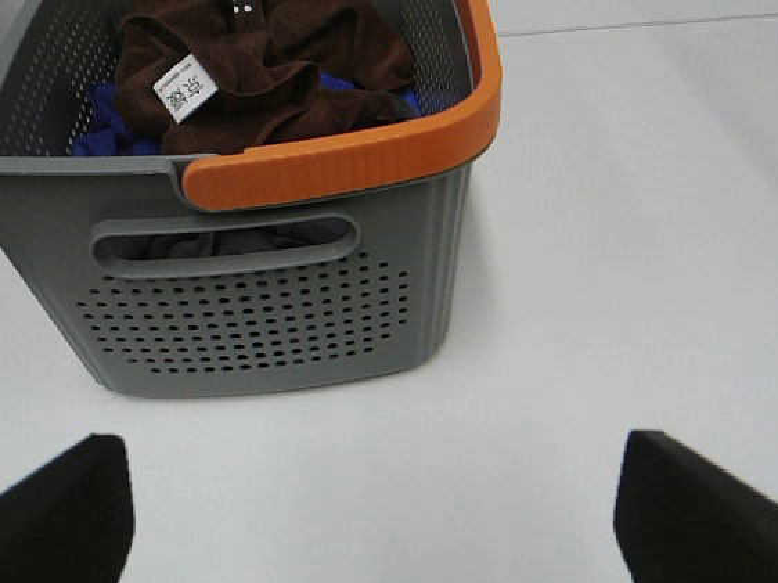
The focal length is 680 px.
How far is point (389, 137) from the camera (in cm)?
27.6
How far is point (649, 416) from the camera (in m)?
0.411
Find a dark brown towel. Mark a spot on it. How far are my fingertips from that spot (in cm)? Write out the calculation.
Where the fingertips would meet: pixel (373, 481), depth ~ 12.1 cm
Dark brown towel: pixel (273, 69), depth ~ 43.7 cm
Forward = object depth - fingertip depth = 43.7 - 12.1 = 31.6 cm
Right of the fingertips ~ -6.4 cm
Down from the fingertips ~ -18.0 cm
Distance = sqrt(forward**2 + right**2 + down**2) = sqrt(31.6**2 + (-6.4)**2 + (-18.0)**2) = 36.9 cm
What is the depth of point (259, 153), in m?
0.274
